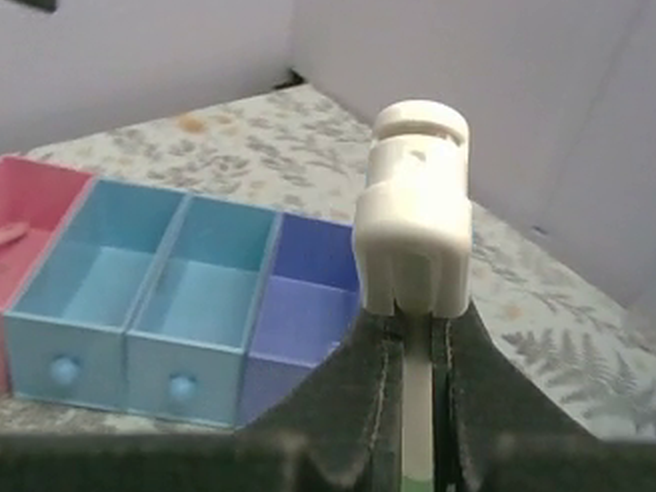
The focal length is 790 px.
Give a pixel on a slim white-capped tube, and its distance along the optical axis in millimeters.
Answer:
(419, 211), 98 millimeters

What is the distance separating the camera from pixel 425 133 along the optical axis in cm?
10.7

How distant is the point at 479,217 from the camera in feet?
2.721

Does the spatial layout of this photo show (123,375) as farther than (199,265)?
No

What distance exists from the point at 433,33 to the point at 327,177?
195 mm

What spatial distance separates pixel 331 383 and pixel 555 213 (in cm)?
74.7

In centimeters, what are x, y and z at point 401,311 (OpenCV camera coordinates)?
(1.1, 1.0, 11.8)

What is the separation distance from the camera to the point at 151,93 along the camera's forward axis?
89.6 cm

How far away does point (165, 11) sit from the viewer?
843 mm

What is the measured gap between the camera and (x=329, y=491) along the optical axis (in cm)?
4.3

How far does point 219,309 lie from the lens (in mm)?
653

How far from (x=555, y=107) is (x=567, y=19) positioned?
8.8 cm

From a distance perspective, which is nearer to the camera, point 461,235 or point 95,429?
point 461,235

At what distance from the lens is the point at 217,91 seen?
0.968m

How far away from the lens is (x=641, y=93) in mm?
690

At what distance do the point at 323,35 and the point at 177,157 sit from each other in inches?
10.35

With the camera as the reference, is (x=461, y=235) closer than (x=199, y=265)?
Yes

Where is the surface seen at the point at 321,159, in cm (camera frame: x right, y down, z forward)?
(-0.6, -9.6, 86.4)
